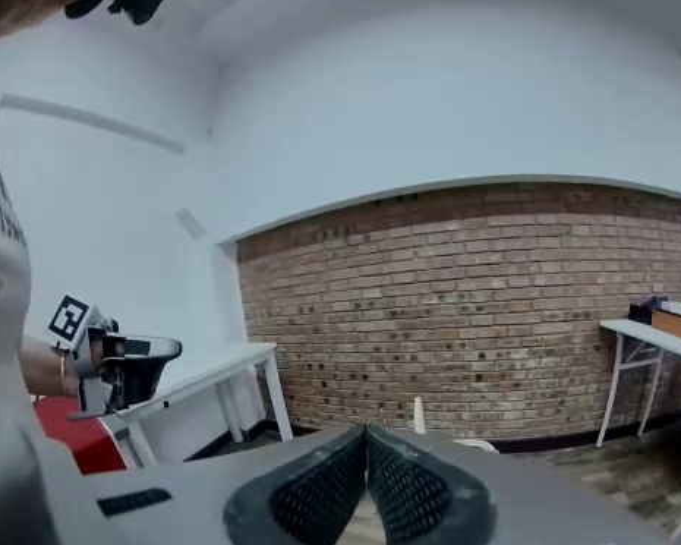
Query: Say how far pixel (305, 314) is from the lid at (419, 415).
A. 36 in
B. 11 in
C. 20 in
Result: A
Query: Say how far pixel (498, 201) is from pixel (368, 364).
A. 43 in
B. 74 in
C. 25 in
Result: A
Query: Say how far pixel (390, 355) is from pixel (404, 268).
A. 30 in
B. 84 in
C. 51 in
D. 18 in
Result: D
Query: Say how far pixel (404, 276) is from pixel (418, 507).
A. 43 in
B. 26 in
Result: A
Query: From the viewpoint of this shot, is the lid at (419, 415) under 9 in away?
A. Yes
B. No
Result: B
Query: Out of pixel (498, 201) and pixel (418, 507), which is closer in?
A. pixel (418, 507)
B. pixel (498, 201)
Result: A
